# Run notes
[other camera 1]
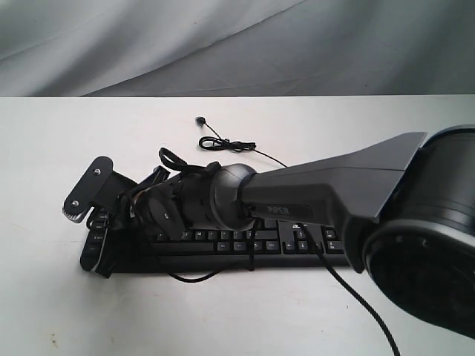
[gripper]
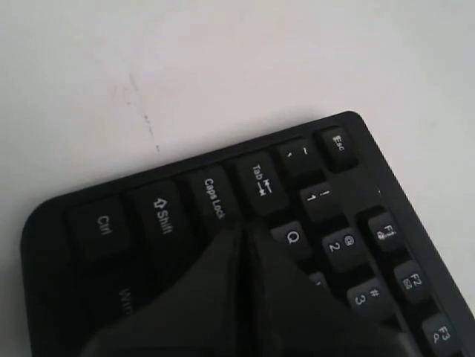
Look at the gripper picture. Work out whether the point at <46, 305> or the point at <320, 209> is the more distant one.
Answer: The point at <320, 209>.
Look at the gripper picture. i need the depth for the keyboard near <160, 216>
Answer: Around 12.3 cm.
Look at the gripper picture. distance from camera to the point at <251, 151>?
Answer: Around 14.2 cm.
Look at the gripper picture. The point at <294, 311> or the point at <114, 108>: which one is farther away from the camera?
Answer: The point at <114, 108>.
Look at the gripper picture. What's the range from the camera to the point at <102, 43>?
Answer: Around 16.7 cm.
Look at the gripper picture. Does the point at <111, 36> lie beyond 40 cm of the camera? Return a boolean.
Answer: False
